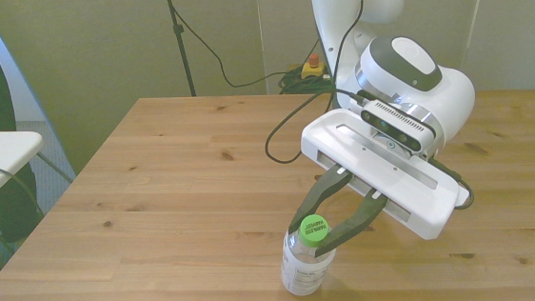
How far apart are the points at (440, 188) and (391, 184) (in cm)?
5.4
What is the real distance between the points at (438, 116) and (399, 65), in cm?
8.3
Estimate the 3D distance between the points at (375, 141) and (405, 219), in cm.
10.0
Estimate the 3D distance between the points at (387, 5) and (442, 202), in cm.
37.0
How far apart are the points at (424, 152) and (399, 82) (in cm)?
10.0
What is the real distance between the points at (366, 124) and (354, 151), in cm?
4.4
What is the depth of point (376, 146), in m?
0.462
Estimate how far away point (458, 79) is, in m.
0.524
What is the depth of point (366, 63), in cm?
51.5
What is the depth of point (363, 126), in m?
0.475
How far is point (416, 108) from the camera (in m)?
0.475
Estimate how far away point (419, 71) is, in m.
0.473
